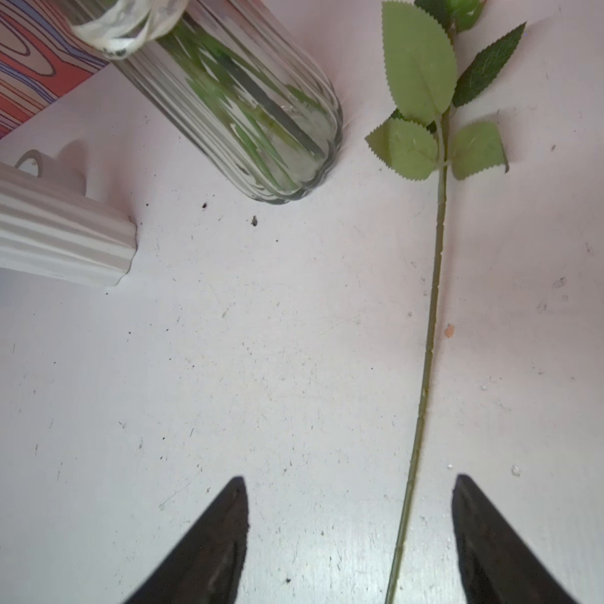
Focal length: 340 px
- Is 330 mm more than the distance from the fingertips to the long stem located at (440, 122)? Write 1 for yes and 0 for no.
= 1
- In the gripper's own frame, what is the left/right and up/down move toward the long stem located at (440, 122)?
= right: 50 mm, up: 87 mm
